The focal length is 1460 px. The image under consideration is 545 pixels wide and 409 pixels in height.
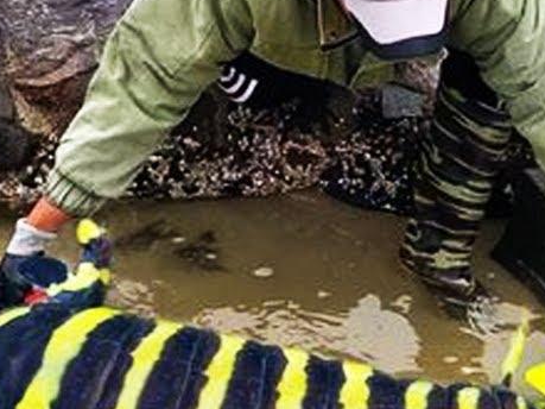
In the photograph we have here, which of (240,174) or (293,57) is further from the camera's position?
(240,174)

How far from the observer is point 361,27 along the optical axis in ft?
9.37

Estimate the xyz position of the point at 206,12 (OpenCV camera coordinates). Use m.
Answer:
(-0.14, -0.41, 3.15)

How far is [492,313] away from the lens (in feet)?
12.4

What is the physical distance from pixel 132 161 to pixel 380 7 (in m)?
0.79

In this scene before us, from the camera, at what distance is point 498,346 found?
366cm

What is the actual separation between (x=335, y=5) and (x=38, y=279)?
0.97 meters

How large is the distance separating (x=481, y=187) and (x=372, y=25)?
1.06 m

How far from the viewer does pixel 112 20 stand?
14.4 ft

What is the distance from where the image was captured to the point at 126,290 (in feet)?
12.7

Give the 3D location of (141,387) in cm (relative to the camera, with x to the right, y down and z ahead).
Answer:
(-26, 37, 296)

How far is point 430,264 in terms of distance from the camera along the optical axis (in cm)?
385

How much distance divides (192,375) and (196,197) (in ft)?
4.41

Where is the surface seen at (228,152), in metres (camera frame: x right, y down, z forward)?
(-0.13, -0.15, 4.28)

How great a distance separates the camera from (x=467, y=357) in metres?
3.63

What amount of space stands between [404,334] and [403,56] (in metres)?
1.11

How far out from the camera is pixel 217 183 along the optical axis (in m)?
4.29

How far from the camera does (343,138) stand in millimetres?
4265

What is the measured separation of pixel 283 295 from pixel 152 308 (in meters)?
0.35

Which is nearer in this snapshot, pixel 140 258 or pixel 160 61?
pixel 160 61

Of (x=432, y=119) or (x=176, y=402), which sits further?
(x=432, y=119)
